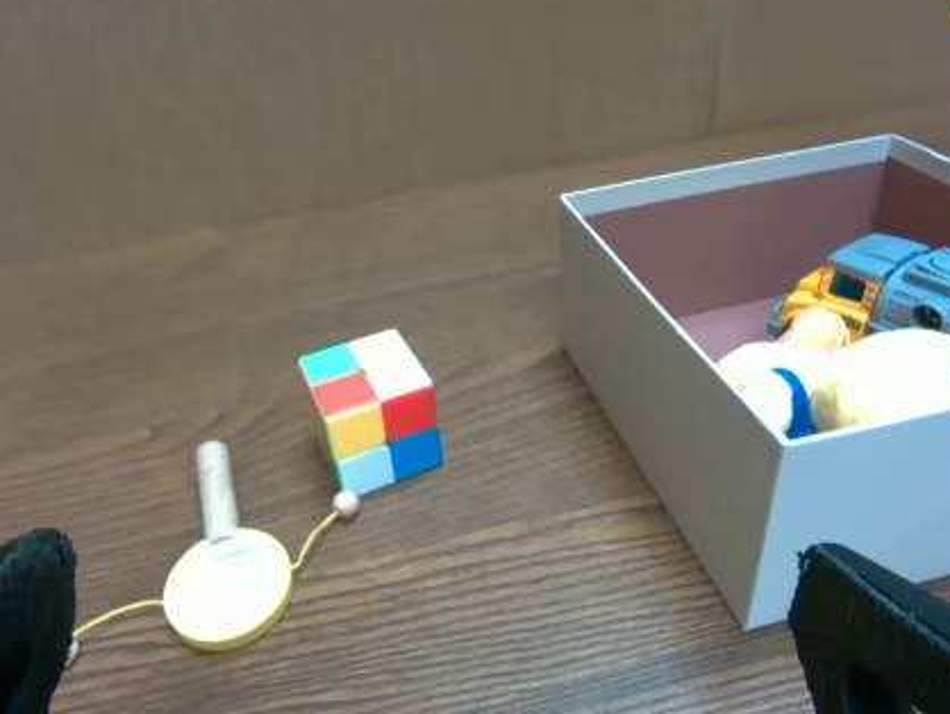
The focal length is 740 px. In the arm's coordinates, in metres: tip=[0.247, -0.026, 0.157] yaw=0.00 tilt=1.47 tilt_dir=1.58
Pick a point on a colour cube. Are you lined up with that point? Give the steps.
Colour cube: pixel (369, 383)
Where the gripper would land, going straight down: below the picture
Offset right in the picture ≈ -0.040 m
Offset up in the picture ≈ 0.195 m
Picture right, in the arm's axes = (cos(yaw), sin(yaw)) = (cos(0.00), sin(0.00)) = (1.000, 0.000)
Picture up, in the arm's axes = (-sin(yaw), cos(yaw)) = (0.000, 1.000)
Move = offset right · picture right + offset up · picture up = -0.040 · (1.000, 0.000) + 0.195 · (0.000, 1.000) = (-0.040, 0.195) m
Target = tip + move = (0.247, -0.026) + (-0.040, 0.195) = (0.207, 0.169) m
Length of the move = √((-0.040)² + 0.195²) = 0.199 m
Lined up (within 0.02 m)? 0.199 ≥ 0.02, so no
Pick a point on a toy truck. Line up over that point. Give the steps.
Toy truck: pixel (894, 283)
Where the gripper would land, going straight down: below the picture
Offset right in the picture ≈ 0.193 m
Offset up in the picture ≈ 0.217 m
Picture right, in the arm's axes = (cos(yaw), sin(yaw)) = (cos(0.00), sin(0.00)) = (1.000, 0.000)
Picture up, in the arm's axes = (-sin(yaw), cos(yaw)) = (0.000, 1.000)
Move = offset right · picture right + offset up · picture up = 0.193 · (1.000, 0.000) + 0.217 · (0.000, 1.000) = (0.193, 0.217) m
Target = tip + move = (0.247, -0.026) + (0.193, 0.217) = (0.440, 0.191) m
Length of the move = √(0.193² + 0.217²) = 0.290 m
Lined up already (within 0.02 m)? 0.290 ≥ 0.02, so no
